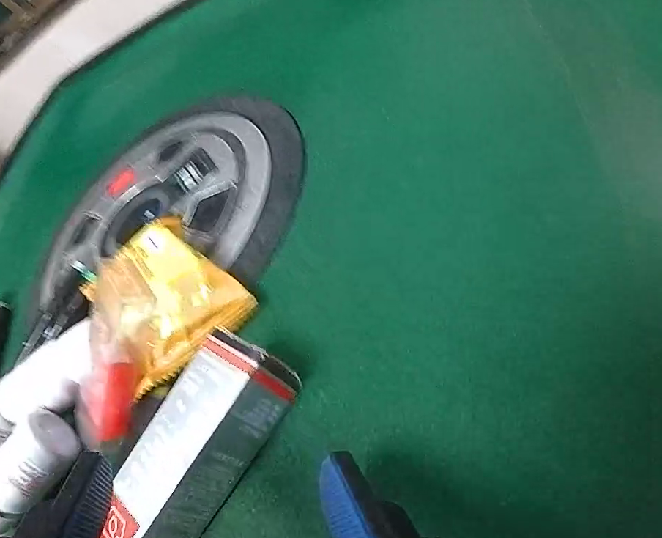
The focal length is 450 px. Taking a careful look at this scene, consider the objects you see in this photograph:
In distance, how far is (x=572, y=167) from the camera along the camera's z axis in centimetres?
16.0

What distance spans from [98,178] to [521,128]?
12.18 inches

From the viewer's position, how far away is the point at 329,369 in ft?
0.512

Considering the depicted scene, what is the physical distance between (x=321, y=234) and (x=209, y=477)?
10.8 cm

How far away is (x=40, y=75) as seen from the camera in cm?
126.7

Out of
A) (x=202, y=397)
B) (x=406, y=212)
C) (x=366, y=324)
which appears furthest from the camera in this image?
(x=406, y=212)

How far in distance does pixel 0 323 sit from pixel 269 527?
0.284m

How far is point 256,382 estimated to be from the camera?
0.458 feet

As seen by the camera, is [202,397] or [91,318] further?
[91,318]

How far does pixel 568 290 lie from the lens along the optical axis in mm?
136

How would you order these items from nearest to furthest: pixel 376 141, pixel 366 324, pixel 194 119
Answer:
pixel 366 324, pixel 376 141, pixel 194 119

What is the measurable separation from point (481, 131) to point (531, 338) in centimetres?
9.8

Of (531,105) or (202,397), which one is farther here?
(531,105)

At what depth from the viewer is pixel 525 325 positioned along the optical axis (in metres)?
0.137

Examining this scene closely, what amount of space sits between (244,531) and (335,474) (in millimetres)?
59

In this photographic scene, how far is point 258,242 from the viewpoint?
206 mm

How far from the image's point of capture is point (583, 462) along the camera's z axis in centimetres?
10.7

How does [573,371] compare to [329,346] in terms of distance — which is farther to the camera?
[329,346]

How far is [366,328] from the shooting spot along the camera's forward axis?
0.523 feet

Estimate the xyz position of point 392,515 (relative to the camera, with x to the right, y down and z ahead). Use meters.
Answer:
(0.015, 0.050, 0.085)

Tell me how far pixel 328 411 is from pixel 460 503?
55 mm

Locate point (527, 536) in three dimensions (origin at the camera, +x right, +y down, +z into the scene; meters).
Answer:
(0.060, 0.069, 0.102)

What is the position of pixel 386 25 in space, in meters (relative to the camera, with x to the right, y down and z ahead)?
(0.046, -0.162, 0.269)
